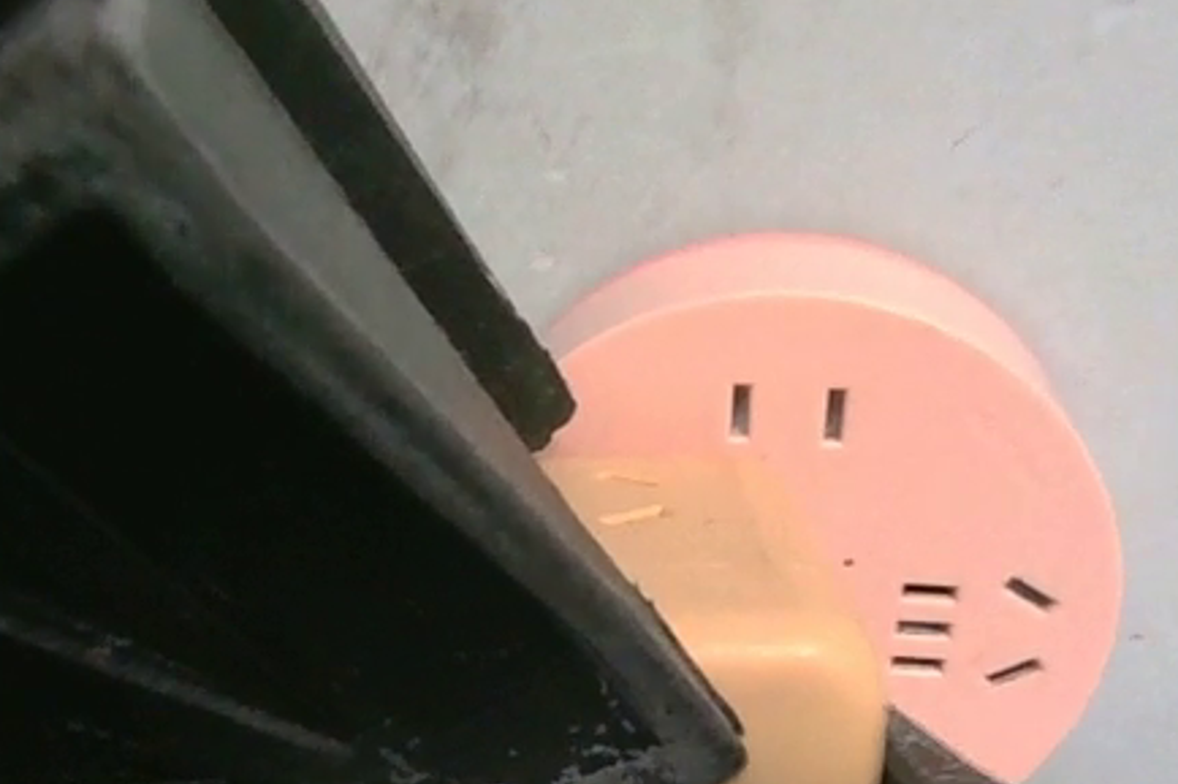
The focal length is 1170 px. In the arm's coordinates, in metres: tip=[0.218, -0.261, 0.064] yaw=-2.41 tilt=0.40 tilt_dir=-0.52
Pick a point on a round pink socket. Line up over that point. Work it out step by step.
Round pink socket: pixel (785, 348)
Spot straight below the gripper: (578, 699)
Error right in the image ≈ 0.023 m
Error up in the image ≈ 0.038 m
Image right, in the arm's axes = (cos(yaw), sin(yaw)) = (cos(-2.41), sin(-2.41)) = (-0.744, -0.668)
Image up, in the arm's axes = (-sin(yaw), cos(yaw)) = (0.668, -0.744)
Move = error right * image right + error up * image up = 0.023 * (-0.744, -0.668) + 0.038 * (0.668, -0.744) = (0.008, -0.044) m
New position = tip + move = (0.218, -0.261) + (0.008, -0.044) = (0.226, -0.305) m
Length of the move = sqrt(0.008^2 + (-0.044)^2) = 0.045 m
Already lined up (within 0.02 m)? 0.045 >= 0.02, so no
